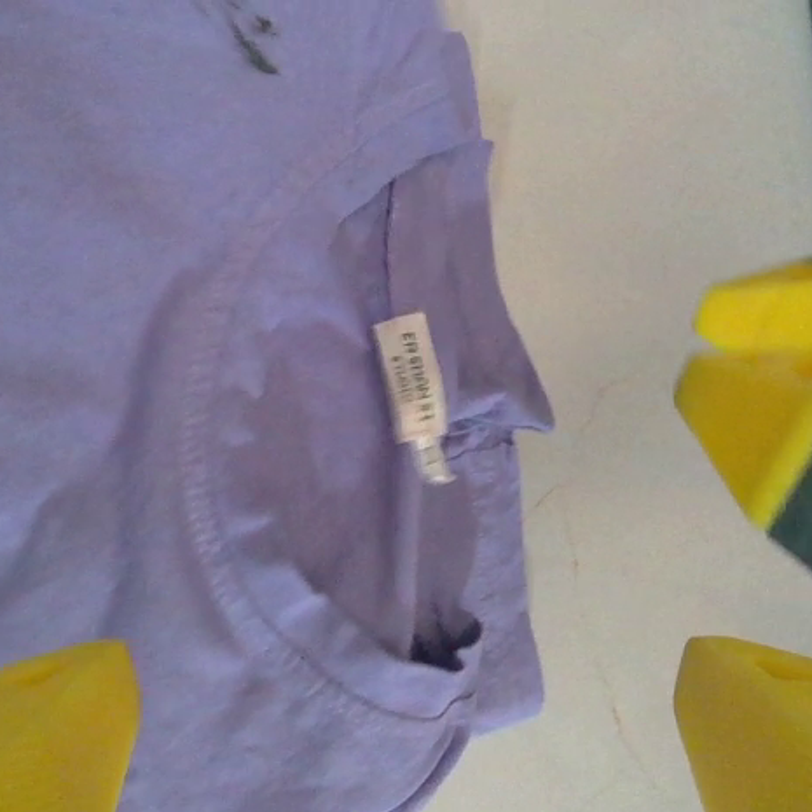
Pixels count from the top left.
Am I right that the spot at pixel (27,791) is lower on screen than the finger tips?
yes
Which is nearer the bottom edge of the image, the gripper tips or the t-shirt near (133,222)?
the gripper tips
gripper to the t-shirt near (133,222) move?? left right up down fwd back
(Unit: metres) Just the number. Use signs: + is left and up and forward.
0.074, 0.039, 0.123
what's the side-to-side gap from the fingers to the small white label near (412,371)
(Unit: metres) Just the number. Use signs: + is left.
-0.003
